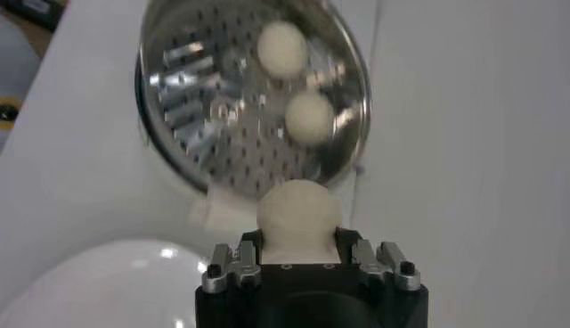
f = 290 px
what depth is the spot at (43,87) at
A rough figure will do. 41 centimetres.
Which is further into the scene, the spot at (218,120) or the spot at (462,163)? The spot at (462,163).
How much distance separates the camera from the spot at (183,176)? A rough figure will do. 33 centimetres.
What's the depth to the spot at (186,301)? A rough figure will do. 45 centimetres.
